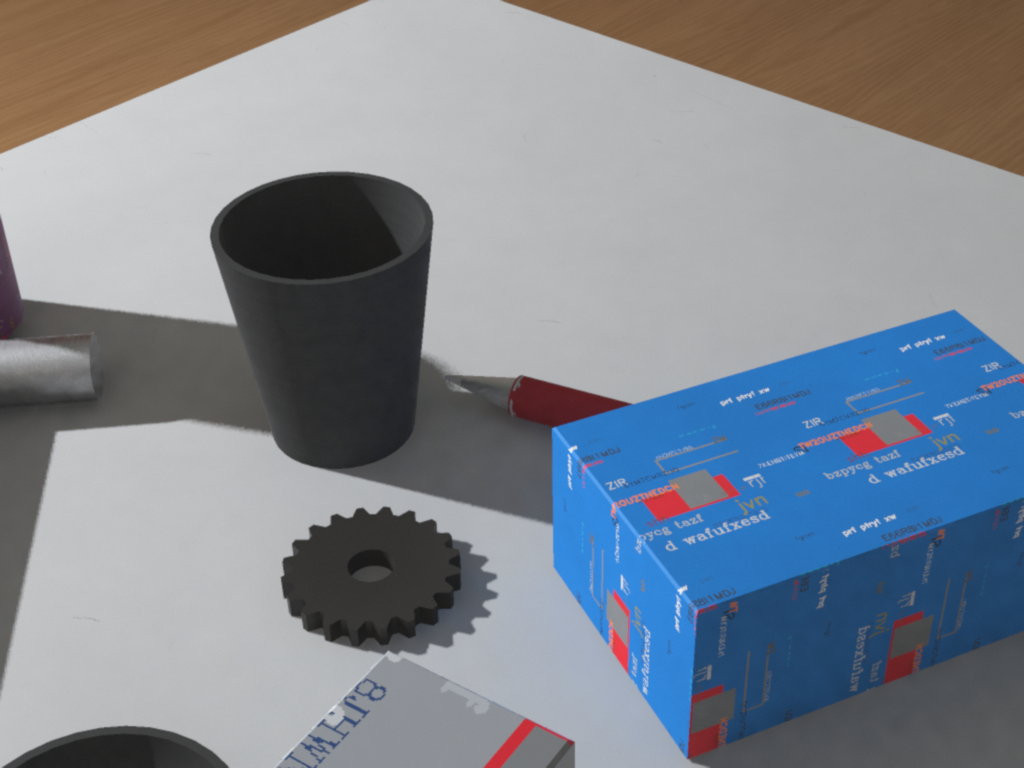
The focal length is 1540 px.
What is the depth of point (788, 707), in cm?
47.2
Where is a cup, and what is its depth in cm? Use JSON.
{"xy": [332, 329], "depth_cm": 53.3}
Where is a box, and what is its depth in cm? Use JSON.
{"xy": [800, 526], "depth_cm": 45.6}
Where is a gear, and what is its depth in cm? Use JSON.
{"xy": [381, 601], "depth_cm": 51.2}
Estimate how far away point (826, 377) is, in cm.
51.6
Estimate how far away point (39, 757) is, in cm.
44.5
